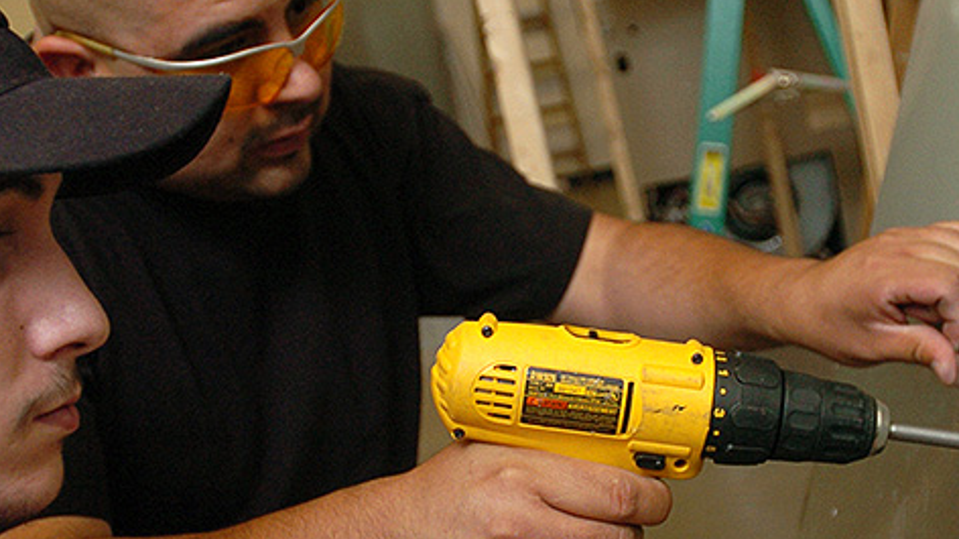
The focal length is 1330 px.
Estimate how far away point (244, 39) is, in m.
0.722
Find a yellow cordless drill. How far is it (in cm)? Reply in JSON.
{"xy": [641, 438], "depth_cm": 56.2}
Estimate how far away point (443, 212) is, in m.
0.889
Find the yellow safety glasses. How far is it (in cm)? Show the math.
Pixel: (257, 60)
Edge pixels: (61, 35), (340, 37)
Size in the image = √((340 - 61)² + (37 - 35)²) = 279 px
Real size ≈ 15.3 cm
Distance from the camera = focal length · real size / size in the image = 1330 · 15.3 / 279 = 72.9 cm
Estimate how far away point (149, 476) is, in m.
0.767
